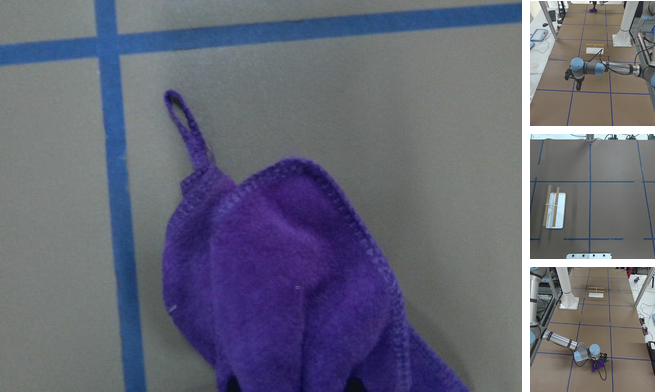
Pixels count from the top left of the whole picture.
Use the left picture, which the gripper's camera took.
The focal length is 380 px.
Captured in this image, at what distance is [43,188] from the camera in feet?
0.581

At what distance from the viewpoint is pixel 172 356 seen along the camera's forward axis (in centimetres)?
17.6

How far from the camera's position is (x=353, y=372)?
0.504 feet

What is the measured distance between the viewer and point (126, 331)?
0.176 m

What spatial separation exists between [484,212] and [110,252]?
0.593 ft

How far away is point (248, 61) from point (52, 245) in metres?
0.127

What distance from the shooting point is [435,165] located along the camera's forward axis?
0.184 meters

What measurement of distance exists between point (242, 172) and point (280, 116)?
1.27 inches

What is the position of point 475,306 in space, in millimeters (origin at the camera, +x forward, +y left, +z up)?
(181, -103, -54)

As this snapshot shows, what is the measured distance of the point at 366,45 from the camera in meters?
0.185

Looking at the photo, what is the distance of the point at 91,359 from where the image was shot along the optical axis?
174 millimetres

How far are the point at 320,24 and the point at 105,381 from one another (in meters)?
0.197

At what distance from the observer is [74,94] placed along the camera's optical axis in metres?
0.179

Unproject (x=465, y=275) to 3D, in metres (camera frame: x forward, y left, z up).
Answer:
(0.182, -0.098, -0.039)

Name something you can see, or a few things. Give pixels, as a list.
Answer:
- purple fleece towel (285, 277)
